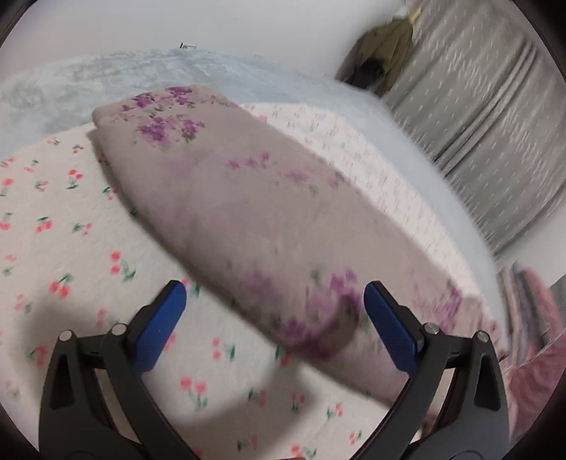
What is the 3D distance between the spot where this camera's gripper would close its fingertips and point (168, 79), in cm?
28.2

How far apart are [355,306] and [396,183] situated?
307 mm

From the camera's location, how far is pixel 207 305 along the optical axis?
0.100 m

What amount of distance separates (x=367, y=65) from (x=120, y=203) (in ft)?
7.012

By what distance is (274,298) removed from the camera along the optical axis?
10.2 cm

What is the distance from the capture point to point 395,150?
0.563m

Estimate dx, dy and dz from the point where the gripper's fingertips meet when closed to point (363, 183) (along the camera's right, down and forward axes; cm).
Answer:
(11.6, -8.9, 13.0)

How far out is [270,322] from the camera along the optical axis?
101 millimetres

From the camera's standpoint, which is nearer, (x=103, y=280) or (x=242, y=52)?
(x=103, y=280)

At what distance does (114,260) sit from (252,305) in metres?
0.075

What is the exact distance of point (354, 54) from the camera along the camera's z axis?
4.699 ft

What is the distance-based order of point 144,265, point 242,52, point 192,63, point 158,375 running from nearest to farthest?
1. point 158,375
2. point 144,265
3. point 192,63
4. point 242,52

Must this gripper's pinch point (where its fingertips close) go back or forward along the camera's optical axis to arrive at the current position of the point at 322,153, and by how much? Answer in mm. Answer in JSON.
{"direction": "forward", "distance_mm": 122}

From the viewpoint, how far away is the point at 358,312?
0.354 feet

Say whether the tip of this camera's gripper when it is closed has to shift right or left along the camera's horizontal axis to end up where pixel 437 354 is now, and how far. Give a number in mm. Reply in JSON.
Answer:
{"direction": "right", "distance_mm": 54}

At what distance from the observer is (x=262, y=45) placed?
3.171 ft

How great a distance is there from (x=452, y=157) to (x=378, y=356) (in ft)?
7.338

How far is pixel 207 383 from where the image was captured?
0.252 feet

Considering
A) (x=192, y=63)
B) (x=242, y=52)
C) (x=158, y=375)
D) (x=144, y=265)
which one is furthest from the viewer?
(x=242, y=52)

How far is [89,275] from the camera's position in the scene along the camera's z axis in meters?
0.077

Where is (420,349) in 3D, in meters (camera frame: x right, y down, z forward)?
(0.052, 0.044, 0.055)

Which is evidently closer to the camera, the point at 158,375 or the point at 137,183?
the point at 158,375

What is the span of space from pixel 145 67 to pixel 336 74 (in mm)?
1949

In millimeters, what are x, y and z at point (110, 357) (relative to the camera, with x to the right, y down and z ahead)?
(-47, 38, 41)

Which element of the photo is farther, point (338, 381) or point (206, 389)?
point (338, 381)

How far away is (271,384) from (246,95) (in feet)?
1.081

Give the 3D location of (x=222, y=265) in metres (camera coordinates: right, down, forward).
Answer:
(-0.025, 0.020, 0.103)
